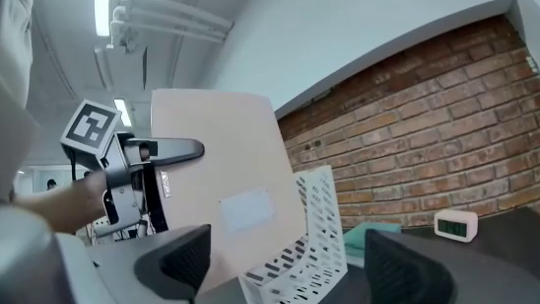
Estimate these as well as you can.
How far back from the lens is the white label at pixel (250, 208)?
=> 9.3 in.
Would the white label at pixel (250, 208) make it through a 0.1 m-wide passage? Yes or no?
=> Yes.
